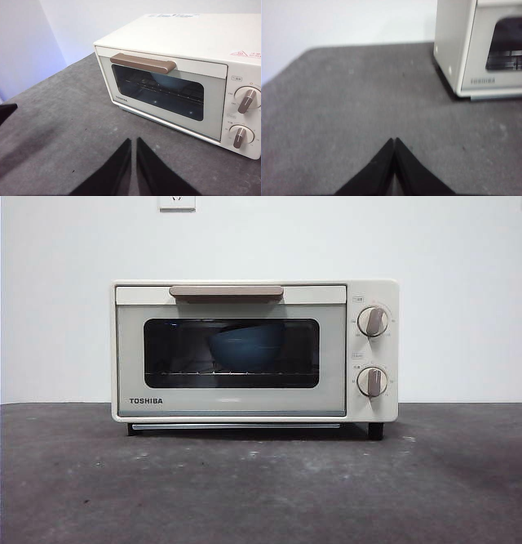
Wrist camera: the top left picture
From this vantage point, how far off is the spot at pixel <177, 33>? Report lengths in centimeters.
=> 37.7 centimeters.
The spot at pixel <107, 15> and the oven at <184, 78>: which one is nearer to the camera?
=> The oven at <184, 78>.
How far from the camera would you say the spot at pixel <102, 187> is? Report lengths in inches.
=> 2.8 inches.
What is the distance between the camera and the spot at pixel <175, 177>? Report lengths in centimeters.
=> 7.7 centimeters.
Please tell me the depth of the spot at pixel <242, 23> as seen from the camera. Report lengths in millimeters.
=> 351 millimeters.
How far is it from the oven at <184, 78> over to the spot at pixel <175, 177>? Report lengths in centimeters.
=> 26.5 centimeters.
